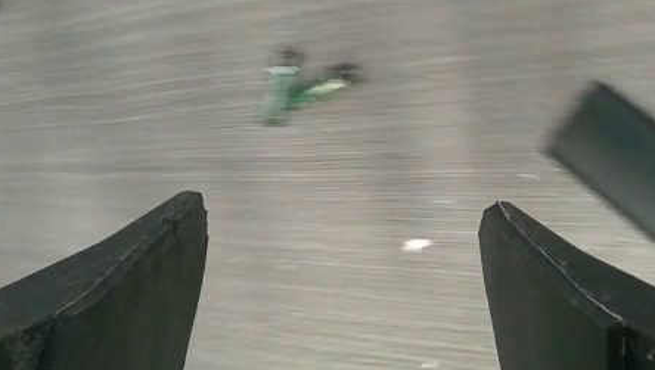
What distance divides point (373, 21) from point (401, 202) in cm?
9.3

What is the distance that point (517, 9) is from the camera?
0.914 feet

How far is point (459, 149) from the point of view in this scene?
0.304m

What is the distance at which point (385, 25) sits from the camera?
12.33 inches

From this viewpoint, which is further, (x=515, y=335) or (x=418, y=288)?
(x=418, y=288)

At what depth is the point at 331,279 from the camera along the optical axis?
0.356 metres

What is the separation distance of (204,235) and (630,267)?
202 millimetres

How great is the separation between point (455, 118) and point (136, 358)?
0.739 ft

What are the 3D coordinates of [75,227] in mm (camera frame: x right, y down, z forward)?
(-179, 30, 464)

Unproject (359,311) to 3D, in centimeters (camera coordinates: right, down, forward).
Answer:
(1.8, 6.8, 35.1)

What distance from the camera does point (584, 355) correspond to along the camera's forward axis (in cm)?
8.3

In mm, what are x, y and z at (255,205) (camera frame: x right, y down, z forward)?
(-41, 12, 375)

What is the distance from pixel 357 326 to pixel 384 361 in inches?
0.91

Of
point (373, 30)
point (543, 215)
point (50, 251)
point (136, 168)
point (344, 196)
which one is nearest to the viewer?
point (543, 215)

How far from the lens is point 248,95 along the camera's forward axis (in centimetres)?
36.4

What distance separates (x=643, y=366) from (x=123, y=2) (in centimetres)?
39.9

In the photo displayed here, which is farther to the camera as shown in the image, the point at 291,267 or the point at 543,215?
the point at 291,267

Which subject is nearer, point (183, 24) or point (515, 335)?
point (515, 335)

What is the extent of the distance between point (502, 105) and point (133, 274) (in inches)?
8.78

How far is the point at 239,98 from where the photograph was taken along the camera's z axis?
36.8 cm

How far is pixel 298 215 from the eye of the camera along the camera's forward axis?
14.19 inches

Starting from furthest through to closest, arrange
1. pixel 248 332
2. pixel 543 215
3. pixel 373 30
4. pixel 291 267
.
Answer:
pixel 248 332 > pixel 291 267 > pixel 373 30 > pixel 543 215

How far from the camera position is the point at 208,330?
1.351 ft
